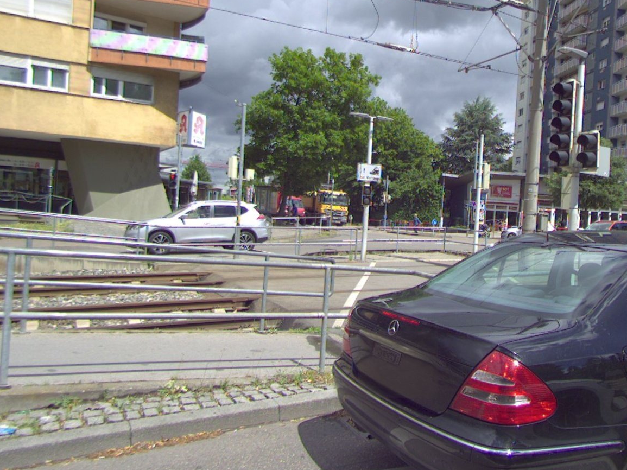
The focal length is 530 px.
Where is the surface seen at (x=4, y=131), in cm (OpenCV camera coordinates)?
(-1410, -460, 2598)

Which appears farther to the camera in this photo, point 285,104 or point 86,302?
point 285,104

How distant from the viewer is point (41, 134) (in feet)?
86.6

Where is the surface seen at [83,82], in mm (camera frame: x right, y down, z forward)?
(-9797, -6326, 23878)

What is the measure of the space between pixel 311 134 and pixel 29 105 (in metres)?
13.3

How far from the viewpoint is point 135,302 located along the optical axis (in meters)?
8.48

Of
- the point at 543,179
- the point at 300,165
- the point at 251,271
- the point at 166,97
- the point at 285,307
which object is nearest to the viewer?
the point at 285,307

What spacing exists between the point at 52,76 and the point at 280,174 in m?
12.8

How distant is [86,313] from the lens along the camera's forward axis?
8174 millimetres

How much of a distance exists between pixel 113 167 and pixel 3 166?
17.8ft

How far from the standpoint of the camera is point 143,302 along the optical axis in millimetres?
8561

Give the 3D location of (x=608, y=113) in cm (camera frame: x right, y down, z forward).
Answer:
(3936, -1554, 6754)

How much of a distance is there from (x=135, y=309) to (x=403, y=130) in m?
58.5

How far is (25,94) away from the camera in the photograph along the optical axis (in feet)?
75.9

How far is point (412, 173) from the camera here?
199 ft

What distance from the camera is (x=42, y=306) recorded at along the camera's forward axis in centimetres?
797

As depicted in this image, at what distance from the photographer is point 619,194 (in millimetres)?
46418

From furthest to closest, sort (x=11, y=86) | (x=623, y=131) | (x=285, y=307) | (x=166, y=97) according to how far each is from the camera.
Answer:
(x=623, y=131)
(x=166, y=97)
(x=11, y=86)
(x=285, y=307)

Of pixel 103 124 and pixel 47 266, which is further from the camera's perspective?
pixel 103 124

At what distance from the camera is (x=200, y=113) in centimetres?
2510

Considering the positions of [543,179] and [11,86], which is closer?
[11,86]

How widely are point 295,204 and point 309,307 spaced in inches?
1196

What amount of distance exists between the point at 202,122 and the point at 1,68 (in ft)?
26.5
